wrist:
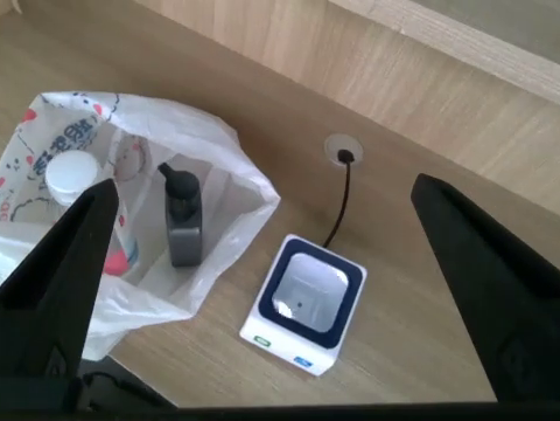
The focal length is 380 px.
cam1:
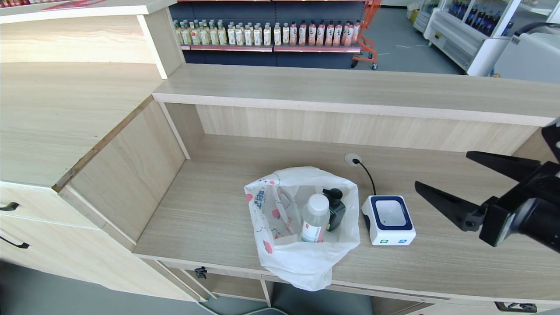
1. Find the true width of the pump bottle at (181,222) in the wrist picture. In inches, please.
around 1.3 inches
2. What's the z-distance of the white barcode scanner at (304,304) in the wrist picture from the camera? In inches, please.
around 14.6 inches
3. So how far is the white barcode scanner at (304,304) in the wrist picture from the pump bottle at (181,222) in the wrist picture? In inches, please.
around 5.6 inches
